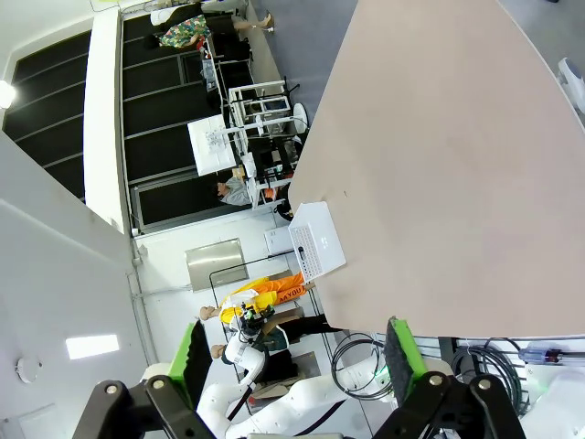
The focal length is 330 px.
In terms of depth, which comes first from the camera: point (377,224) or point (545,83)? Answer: Point (545,83).
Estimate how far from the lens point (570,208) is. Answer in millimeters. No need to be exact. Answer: 249 mm.
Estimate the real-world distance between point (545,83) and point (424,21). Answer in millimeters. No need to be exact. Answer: 206 mm.
